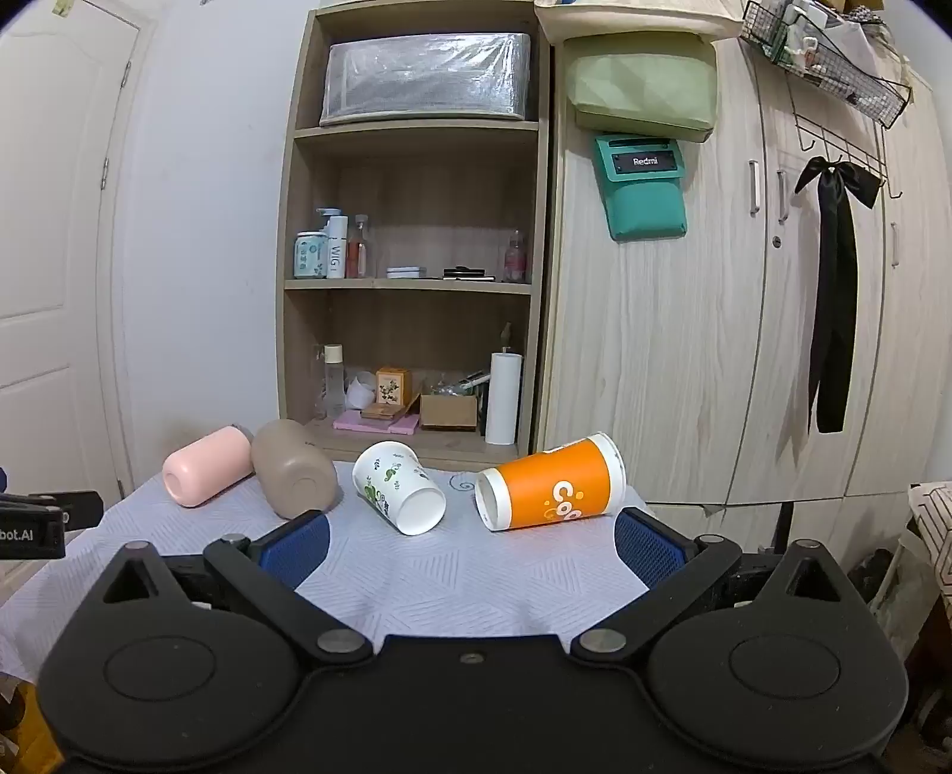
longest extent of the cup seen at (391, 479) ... 10 cm
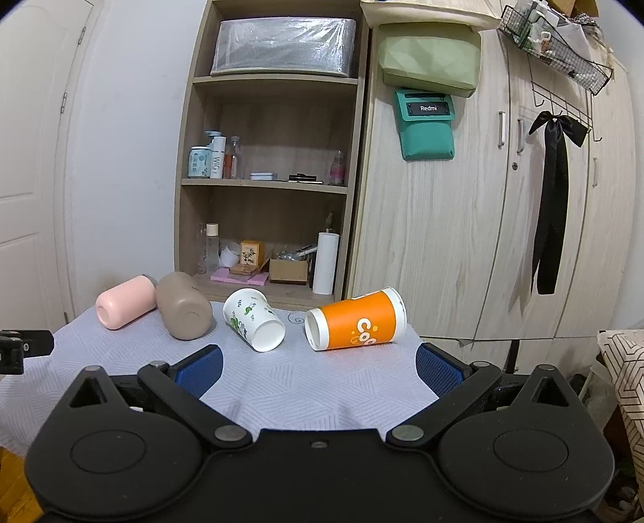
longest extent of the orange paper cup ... 15 cm
